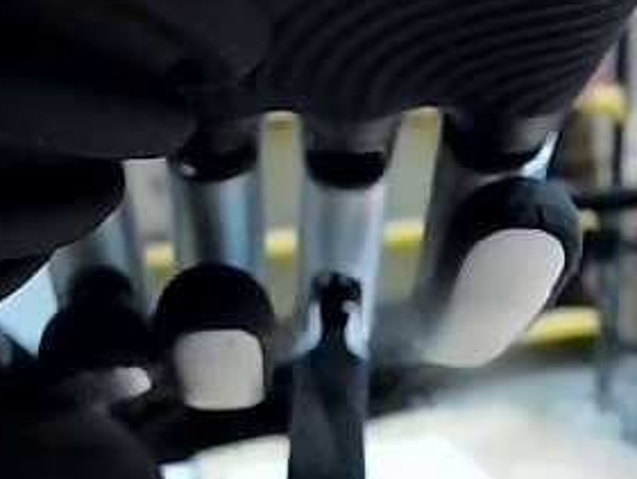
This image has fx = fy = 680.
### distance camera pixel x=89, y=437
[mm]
101 mm

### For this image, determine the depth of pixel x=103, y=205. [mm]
70 mm

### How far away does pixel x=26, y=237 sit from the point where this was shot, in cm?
6.3 cm

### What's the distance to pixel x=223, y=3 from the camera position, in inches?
2.6 in

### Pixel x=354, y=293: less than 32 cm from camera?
yes

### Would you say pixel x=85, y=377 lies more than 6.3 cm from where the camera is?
yes

